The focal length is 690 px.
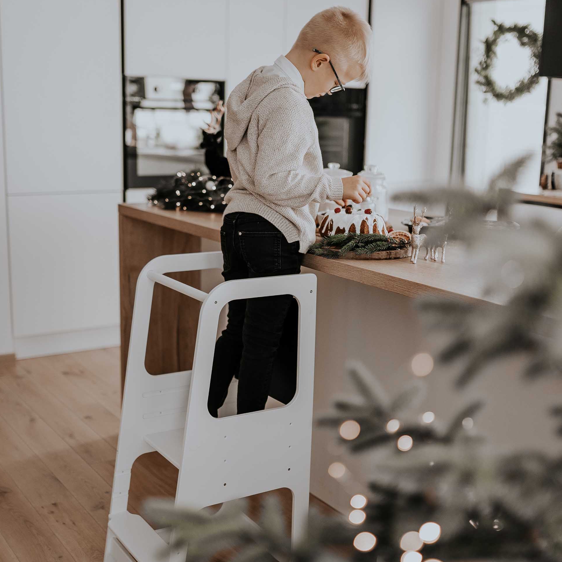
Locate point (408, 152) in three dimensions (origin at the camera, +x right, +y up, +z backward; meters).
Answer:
(0.85, 0.86, -4.58)

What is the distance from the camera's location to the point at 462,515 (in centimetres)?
67

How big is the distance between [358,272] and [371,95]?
2961 millimetres

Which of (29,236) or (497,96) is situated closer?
(29,236)

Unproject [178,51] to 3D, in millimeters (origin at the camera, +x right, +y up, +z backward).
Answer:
(-546, 1220, -3651)

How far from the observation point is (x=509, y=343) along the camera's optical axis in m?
0.54

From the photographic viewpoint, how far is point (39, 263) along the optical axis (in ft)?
11.5

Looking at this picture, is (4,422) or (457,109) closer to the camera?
(4,422)

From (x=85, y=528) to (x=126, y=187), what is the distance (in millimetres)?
2059

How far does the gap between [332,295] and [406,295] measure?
530 millimetres

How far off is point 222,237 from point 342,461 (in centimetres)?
80

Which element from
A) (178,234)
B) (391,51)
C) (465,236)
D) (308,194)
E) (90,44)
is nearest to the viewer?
(465,236)

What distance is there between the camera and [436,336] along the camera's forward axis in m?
1.70

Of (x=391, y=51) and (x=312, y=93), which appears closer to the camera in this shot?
(x=312, y=93)

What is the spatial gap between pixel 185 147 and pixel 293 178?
7.45 ft

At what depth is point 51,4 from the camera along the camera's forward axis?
329 cm

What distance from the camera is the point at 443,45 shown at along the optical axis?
4558mm

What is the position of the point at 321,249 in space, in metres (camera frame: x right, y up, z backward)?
(0.11, 0.08, -1.79)

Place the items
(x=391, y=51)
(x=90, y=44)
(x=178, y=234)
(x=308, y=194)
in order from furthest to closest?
(x=391, y=51), (x=90, y=44), (x=178, y=234), (x=308, y=194)

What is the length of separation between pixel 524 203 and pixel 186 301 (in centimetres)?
168

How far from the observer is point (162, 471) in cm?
244

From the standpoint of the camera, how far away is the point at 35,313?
352 centimetres

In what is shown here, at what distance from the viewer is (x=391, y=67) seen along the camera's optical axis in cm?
437
